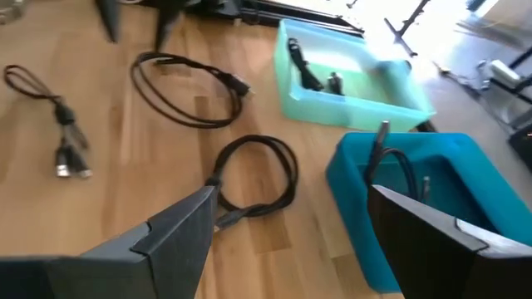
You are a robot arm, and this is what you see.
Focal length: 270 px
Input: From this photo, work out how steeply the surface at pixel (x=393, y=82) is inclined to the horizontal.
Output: About 77°.
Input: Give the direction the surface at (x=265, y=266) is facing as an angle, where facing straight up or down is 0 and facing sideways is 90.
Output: About 0°.
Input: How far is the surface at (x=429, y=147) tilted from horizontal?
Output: About 82°.
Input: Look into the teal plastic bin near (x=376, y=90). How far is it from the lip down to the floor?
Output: About 62 mm.
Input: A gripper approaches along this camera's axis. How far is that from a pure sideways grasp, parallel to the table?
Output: About 50°.
